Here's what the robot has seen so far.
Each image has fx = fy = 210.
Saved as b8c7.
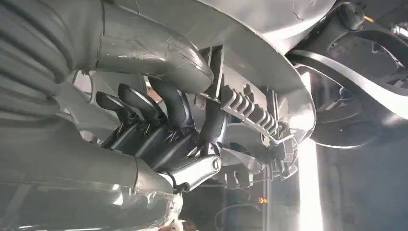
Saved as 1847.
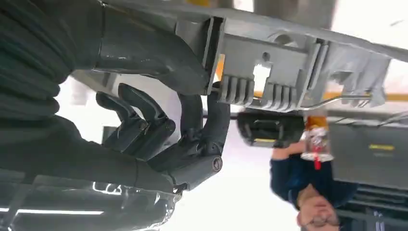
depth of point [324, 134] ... 66 cm.
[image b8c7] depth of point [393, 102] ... 23 cm.
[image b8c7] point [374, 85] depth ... 23 cm.
